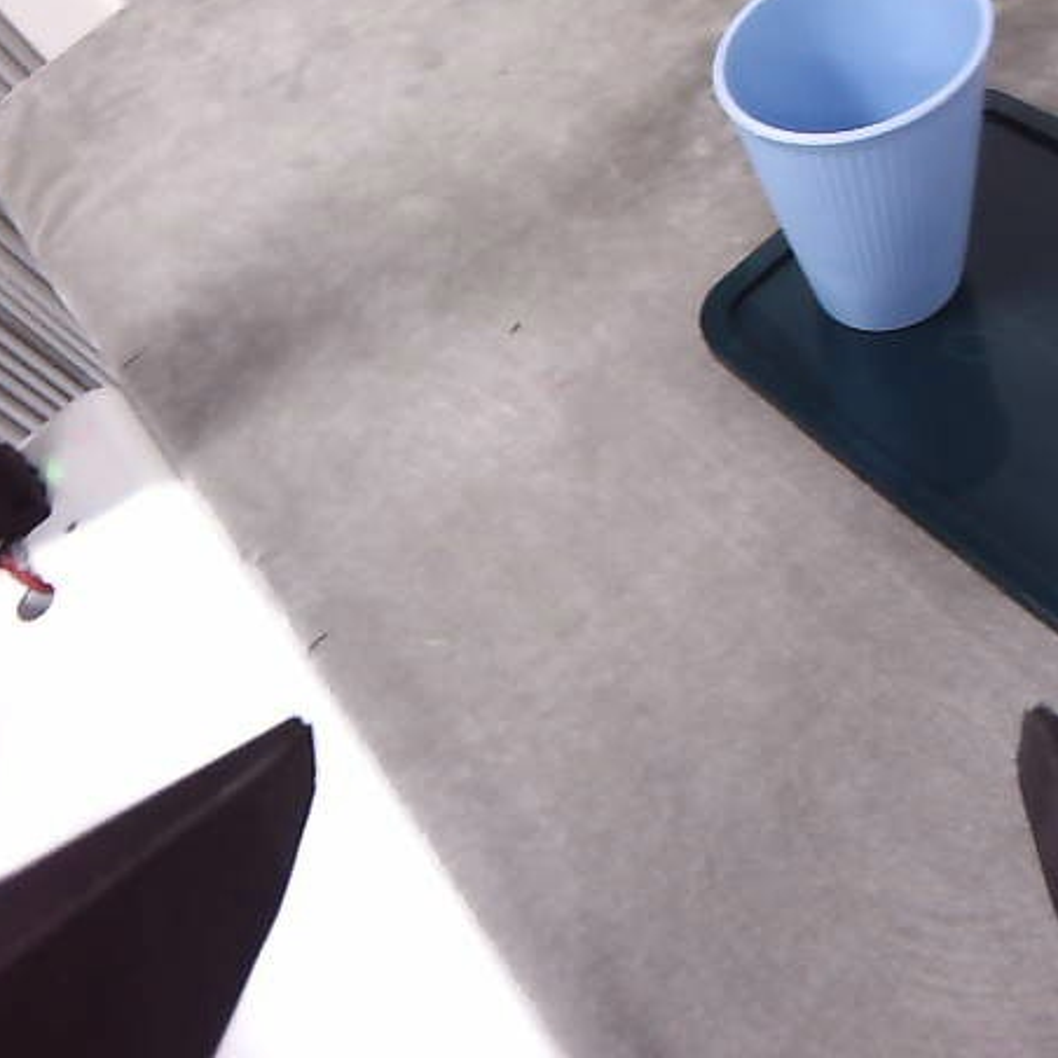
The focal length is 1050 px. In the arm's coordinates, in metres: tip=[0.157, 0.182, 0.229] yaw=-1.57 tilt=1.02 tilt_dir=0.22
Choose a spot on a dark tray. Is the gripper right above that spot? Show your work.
Dark tray: pixel (1026, 420)
Going straight down, the gripper lands at: (923, 1029)
Gap right in the picture ≈ 0.060 m
Gap up in the picture ≈ 0.184 m
Picture right, in the arm's axes = (cos(yaw), sin(yaw)) = (cos(-1.57), sin(-1.57)) = (0.001, -1.000)
Picture up, in the arm's axes = (-sin(yaw), cos(yaw)) = (1.000, 0.001)
Move = gap right × picture right + gap up × picture up = 0.060 × (0.001, -1.000) + 0.184 × (1.000, 0.001) = (0.184, -0.060) m
New position = tip + move = (0.157, 0.182) + (0.184, -0.060) = (0.341, 0.122) m
Length of the move = √(0.184² + (-0.060)²) = 0.194 m
Lined up (within 0.02 m)? 0.194 ≥ 0.02, so no
